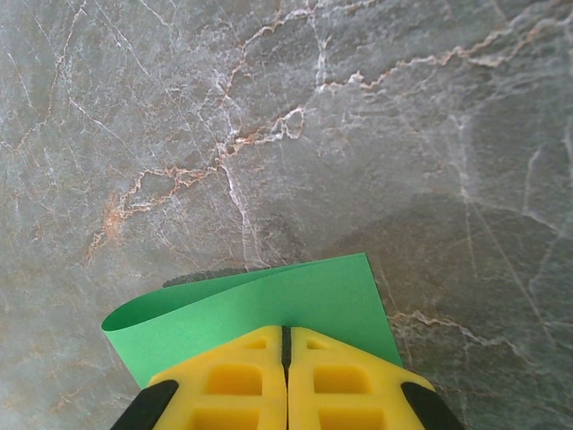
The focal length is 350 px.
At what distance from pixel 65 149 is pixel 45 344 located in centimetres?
13.3

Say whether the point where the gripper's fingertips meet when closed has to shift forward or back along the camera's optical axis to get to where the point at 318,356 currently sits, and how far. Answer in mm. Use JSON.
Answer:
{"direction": "back", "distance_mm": 20}

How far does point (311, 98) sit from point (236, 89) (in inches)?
0.79

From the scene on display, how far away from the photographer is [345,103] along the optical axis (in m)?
0.07

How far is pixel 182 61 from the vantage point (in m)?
0.09

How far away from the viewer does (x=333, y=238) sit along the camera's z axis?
7.9 cm

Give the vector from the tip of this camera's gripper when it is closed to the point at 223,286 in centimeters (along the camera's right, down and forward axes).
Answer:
(-1.9, -1.4, 0.6)

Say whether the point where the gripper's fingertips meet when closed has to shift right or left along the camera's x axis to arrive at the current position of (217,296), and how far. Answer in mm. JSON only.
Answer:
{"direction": "left", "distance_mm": 21}

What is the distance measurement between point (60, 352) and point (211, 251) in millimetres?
151

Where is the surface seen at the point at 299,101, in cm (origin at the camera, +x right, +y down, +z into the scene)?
(0.2, -2.3, 7.4)

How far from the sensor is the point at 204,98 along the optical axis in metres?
0.09

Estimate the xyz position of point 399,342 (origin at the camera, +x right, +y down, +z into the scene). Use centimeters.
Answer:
(2.4, 2.9, 7.6)

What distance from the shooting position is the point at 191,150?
3.75 inches

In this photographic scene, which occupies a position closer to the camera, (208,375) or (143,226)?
(208,375)

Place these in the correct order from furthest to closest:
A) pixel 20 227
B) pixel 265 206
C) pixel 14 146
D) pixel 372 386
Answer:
1. pixel 20 227
2. pixel 14 146
3. pixel 265 206
4. pixel 372 386

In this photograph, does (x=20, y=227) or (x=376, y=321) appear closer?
(x=376, y=321)

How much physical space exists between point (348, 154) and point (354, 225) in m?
0.01

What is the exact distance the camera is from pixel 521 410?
6.6 centimetres

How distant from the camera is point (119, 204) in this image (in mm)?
121

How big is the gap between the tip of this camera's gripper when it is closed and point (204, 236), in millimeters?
39

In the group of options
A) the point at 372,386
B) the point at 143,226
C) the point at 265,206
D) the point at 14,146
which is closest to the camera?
the point at 372,386

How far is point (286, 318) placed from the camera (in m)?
0.09

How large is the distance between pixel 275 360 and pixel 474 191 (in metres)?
0.05

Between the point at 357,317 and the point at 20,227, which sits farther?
the point at 20,227

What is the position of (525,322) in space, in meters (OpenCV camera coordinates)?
(0.042, 0.020, 0.062)

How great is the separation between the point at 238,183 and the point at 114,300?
0.09 metres

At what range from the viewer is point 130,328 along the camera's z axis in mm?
121
